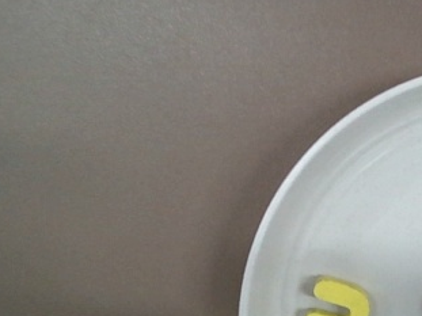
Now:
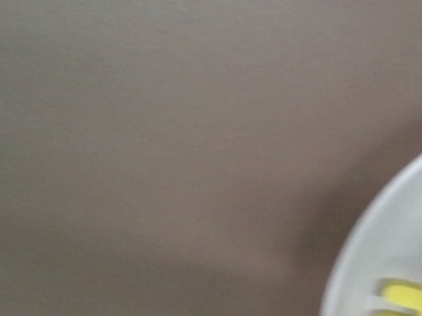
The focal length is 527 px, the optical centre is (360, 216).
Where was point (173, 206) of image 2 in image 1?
[84, 212]
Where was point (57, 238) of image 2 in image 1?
out of view
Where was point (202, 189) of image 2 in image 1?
[114, 192]
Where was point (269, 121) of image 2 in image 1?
[179, 118]
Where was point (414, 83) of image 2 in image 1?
[321, 73]
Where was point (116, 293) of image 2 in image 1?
[27, 310]
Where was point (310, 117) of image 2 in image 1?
[220, 112]
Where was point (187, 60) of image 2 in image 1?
[92, 62]
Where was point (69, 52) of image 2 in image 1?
out of view
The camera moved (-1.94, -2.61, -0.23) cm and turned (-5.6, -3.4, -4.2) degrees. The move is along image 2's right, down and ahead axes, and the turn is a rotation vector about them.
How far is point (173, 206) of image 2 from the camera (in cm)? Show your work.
Same point in image 1: (84, 212)
Lens distortion: small
With the camera's turn undone = (84, 212) rotated by (5.6, 3.4, 4.2) degrees = (124, 142)
Disparity in y = 142 − 206 = -64 px
Pixels from centre = 142 − 216 = -74 px
Depth = (focal length × move down − pixels from centre × move ahead) ÷ disparity = (527 × (-2.61) − (-74) × (-0.23)) ÷ (-64) = (-1375.47 − 17.02) ÷ (-64) = -1392.49 ÷ (-64) = 21.8 cm
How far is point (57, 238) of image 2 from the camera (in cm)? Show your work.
Same point in image 1: out of view, so can't triangulate
Depth ≈ 21.9 cm
